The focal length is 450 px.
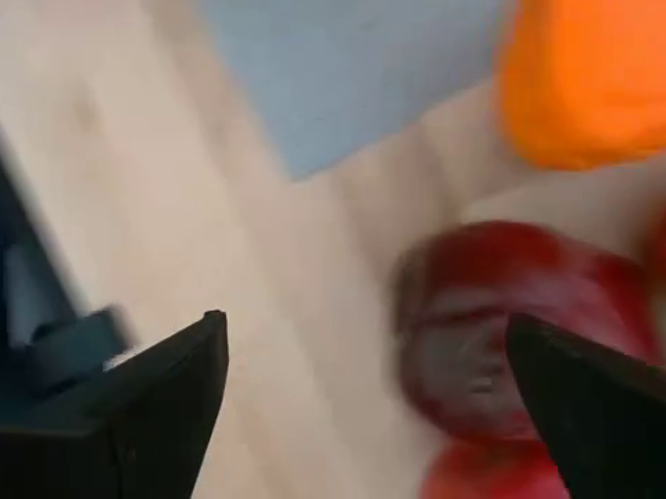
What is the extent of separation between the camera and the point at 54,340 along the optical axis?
234 millimetres

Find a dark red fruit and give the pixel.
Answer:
[501,326]

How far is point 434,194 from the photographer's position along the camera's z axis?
0.193 meters

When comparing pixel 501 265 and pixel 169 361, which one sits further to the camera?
pixel 501 265

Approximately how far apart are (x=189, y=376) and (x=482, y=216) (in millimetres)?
146

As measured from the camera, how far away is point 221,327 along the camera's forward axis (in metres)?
0.098

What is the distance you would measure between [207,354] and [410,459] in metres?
0.158

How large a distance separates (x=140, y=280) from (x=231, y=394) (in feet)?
0.235

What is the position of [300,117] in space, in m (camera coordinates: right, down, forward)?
(-0.014, -0.058, 0.198)

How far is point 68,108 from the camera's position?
0.708 ft

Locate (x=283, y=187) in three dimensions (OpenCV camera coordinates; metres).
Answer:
(-0.022, -0.028, 0.203)

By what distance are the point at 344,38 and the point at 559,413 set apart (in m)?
0.165

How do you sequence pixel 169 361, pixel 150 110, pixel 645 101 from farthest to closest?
pixel 150 110
pixel 645 101
pixel 169 361

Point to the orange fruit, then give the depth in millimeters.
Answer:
[620,69], 121 millimeters

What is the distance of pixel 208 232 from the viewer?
21.2cm

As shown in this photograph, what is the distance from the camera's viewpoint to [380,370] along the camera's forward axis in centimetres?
20.7

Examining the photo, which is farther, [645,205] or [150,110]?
[150,110]

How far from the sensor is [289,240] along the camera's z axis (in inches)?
8.11

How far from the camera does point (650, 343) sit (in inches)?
5.79
